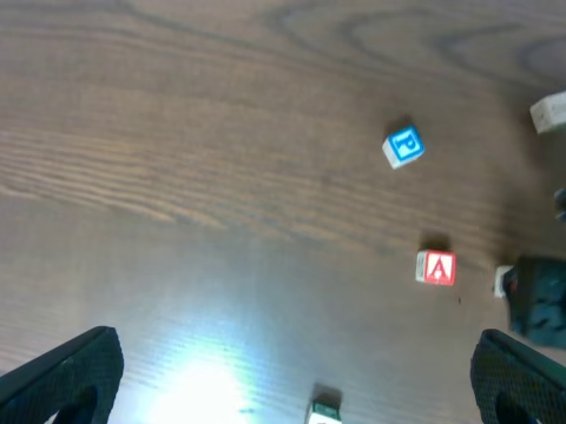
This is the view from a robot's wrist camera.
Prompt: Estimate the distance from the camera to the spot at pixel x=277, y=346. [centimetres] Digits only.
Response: 40.3

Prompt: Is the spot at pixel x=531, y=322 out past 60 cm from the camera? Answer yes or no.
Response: No.

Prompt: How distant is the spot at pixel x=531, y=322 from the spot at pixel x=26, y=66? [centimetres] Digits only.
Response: 58.7

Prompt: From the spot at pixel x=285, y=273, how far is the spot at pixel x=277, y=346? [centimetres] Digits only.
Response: 7.7

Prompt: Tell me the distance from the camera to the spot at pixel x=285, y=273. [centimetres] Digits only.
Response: 41.2

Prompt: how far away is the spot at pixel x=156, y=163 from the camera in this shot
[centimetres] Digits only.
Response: 43.7

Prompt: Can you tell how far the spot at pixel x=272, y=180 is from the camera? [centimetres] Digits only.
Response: 42.5

